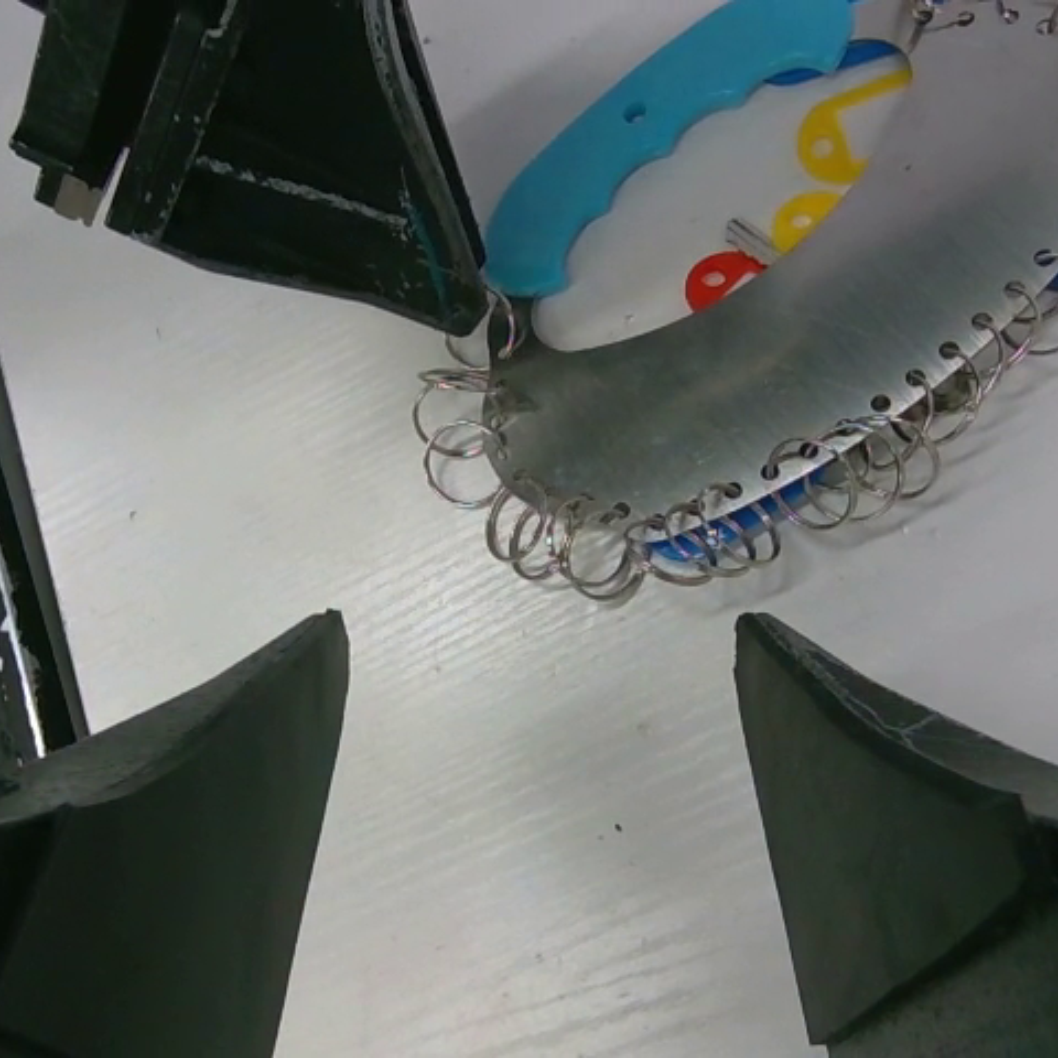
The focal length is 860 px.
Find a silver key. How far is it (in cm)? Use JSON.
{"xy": [743, 236], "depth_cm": 22.2}
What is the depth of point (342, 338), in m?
0.249
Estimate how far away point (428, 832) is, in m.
0.216
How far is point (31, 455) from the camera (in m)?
0.274
